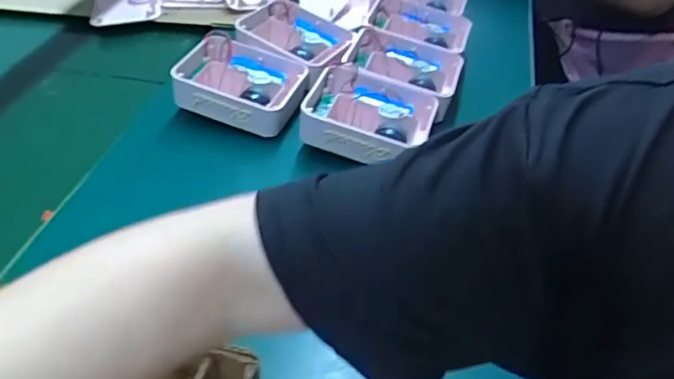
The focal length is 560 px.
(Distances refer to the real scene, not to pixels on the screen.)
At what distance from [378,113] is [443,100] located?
7.9 cm

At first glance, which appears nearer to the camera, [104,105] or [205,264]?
[205,264]

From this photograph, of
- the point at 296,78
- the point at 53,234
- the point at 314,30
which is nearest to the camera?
the point at 53,234

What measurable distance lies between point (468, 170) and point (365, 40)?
44.2 cm

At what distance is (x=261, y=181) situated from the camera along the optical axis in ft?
1.968

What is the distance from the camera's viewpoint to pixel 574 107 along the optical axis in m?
0.218

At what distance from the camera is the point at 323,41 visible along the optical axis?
2.181ft

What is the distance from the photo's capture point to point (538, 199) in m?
0.216

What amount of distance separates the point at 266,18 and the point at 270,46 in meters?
0.066

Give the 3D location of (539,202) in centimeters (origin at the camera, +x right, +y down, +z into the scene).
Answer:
(7.8, 0.5, 21.6)

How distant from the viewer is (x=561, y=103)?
0.224m

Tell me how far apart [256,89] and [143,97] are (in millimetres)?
205

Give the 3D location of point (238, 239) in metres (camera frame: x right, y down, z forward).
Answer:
(-0.046, 0.023, 0.260)

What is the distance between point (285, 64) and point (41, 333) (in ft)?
1.481

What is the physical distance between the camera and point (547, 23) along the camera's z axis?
939mm

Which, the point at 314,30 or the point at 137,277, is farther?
the point at 314,30

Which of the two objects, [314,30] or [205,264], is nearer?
[205,264]

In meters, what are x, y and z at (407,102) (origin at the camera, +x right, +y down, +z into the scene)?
(0.075, -0.091, 0.593)

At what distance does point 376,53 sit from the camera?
0.632m

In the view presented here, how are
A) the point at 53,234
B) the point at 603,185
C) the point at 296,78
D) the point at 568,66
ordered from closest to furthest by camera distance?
the point at 603,185, the point at 53,234, the point at 296,78, the point at 568,66

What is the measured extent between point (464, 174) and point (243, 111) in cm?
38.2

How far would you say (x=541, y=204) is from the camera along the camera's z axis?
216mm

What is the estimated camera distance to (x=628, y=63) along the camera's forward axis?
0.865 meters
